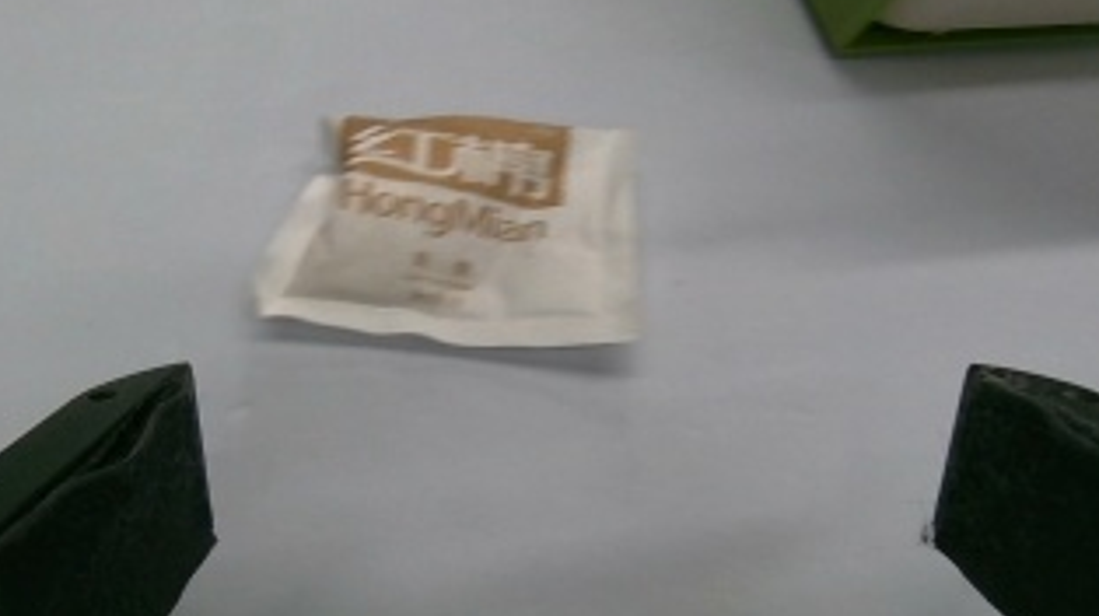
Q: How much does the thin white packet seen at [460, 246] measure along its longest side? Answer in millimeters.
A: 65 millimeters
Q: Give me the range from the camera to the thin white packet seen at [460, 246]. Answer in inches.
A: 5.4 inches
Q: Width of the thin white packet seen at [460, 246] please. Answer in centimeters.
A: 4.3 centimeters
